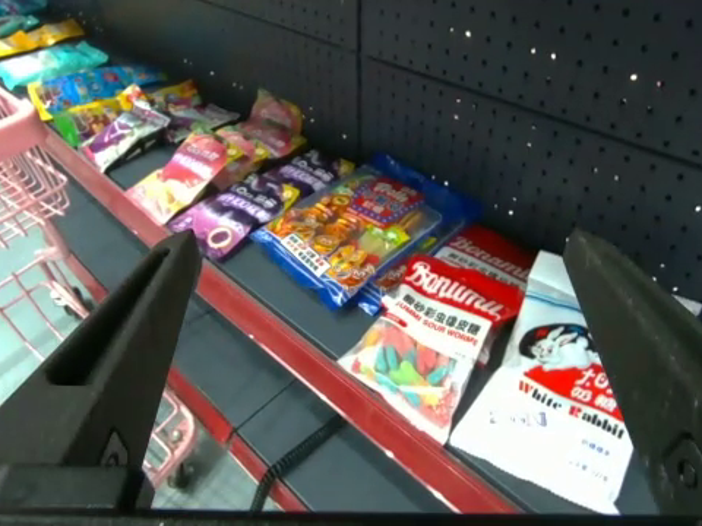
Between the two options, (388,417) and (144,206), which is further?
(144,206)

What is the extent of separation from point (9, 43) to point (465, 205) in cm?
113.5

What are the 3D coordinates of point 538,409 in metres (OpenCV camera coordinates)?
(0.158, 0.124, 0.409)

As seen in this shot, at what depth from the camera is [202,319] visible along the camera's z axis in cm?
102.0

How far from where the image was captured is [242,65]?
0.817 meters

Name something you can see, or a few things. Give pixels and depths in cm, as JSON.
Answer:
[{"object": "candy bags", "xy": [359, 219], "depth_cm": 58.1}]

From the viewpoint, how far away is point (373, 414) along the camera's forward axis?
450 millimetres

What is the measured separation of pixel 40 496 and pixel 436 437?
396 millimetres

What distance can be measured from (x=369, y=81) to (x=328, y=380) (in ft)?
1.303

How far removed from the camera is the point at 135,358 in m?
0.091

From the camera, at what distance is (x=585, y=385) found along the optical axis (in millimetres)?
416

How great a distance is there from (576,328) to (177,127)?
67.5 cm

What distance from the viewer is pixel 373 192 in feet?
2.029

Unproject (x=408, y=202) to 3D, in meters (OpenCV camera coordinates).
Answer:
(0.072, -0.075, 0.604)

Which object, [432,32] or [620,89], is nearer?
[620,89]

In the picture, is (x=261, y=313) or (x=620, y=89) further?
(x=261, y=313)

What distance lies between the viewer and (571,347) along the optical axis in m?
0.433

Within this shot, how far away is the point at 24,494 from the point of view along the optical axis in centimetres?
6.2
